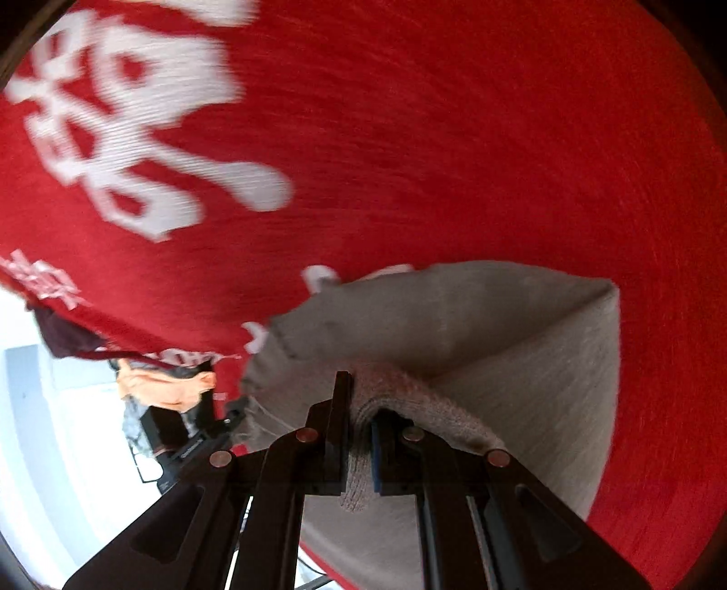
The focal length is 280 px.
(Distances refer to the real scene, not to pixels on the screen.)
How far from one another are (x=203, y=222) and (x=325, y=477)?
14.9 cm

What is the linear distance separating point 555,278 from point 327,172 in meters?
0.11

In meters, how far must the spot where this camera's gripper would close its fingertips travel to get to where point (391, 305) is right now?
0.06

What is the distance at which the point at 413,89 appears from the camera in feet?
0.26

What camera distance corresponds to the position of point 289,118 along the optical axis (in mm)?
90

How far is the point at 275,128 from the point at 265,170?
0.083 ft

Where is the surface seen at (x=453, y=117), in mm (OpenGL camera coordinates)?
(40, 80, -92)

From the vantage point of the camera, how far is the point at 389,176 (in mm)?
125

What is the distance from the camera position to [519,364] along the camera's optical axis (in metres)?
0.10

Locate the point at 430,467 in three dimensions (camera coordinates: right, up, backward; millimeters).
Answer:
(19, -41, -62)

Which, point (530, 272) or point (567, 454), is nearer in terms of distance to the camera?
point (567, 454)

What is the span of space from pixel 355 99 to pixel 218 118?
55 mm

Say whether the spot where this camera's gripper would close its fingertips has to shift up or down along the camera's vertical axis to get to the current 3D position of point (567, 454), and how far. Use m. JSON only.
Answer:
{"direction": "down", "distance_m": 0.021}

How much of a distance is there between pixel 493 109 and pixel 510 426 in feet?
0.43

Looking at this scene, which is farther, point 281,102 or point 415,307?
point 415,307

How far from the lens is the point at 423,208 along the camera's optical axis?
13.6cm

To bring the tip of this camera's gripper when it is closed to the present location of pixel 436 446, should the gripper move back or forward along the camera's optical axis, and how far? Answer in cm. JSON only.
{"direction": "back", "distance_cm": 5.9}

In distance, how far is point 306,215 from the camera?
0.15 meters

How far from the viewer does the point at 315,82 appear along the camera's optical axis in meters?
0.08

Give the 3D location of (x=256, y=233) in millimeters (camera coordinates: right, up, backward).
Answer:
(-61, 46, -160)

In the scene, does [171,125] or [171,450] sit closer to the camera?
[171,125]

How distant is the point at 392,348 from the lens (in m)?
0.16

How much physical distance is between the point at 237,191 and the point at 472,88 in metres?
0.12

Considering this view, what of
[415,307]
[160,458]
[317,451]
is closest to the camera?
[317,451]

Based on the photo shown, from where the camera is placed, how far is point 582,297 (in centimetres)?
8.3

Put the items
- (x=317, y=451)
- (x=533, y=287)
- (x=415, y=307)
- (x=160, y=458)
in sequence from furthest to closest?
(x=160, y=458), (x=415, y=307), (x=533, y=287), (x=317, y=451)

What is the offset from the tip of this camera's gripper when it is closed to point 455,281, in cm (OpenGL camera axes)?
(4.8, 5.1, -0.4)
